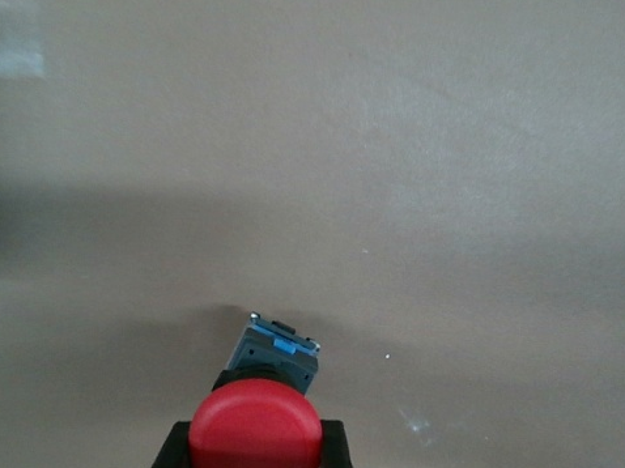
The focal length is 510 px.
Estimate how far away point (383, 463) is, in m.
0.245
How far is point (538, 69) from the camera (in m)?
0.218
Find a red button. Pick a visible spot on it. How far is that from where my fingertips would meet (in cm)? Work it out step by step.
Where the fingertips would meet: pixel (258, 450), depth ≈ 16.4 cm
Red button: pixel (255, 430), depth ≈ 14.0 cm
Ahead = object depth − fingertip depth = 14.0 − 16.4 = -2.4 cm
Right of the fingertips ≈ 0.1 cm
Down from the fingertips ≈ -1.5 cm
Total distance = √(ahead² + right² + down²) = √((-2.4)² + 0.1² + (-1.5)²) = 2.8 cm
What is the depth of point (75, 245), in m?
0.221
